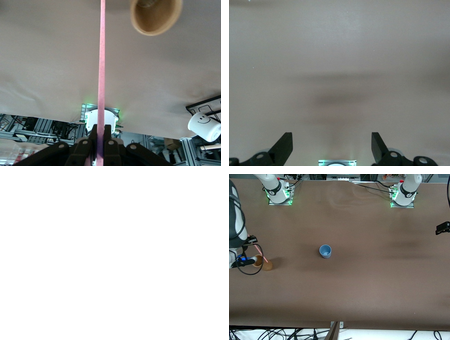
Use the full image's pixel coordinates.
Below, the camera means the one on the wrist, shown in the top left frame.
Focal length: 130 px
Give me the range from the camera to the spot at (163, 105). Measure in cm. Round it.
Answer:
The depth is 64 cm.
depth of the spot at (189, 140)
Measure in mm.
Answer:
937 mm from the camera.
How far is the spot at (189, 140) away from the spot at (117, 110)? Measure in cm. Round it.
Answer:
~62 cm
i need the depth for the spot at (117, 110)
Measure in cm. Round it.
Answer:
71 cm, roughly.
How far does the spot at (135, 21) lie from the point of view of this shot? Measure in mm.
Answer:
That's 231 mm.
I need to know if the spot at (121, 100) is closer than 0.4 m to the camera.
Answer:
no
